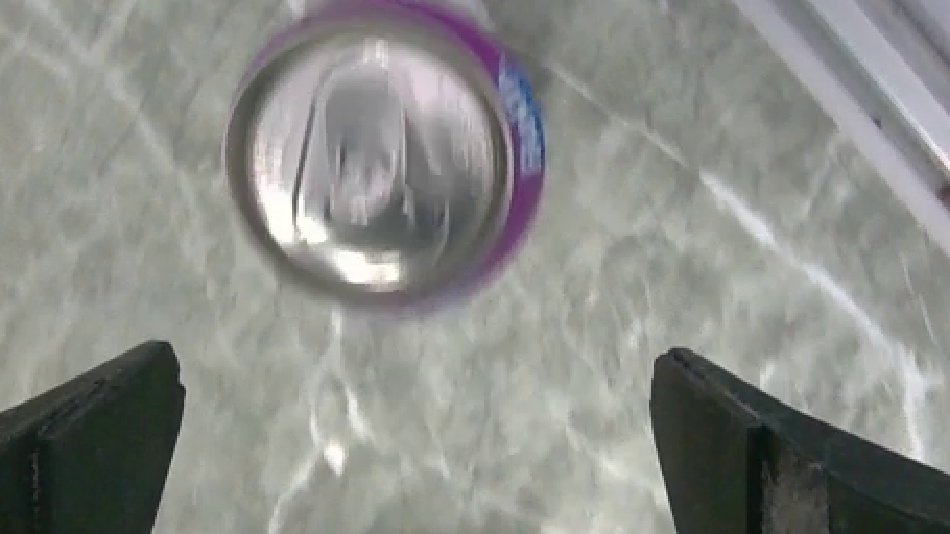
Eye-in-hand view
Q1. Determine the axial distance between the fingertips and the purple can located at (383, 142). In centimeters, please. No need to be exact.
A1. It's 3 cm.

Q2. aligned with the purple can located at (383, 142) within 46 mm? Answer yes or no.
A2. Yes.

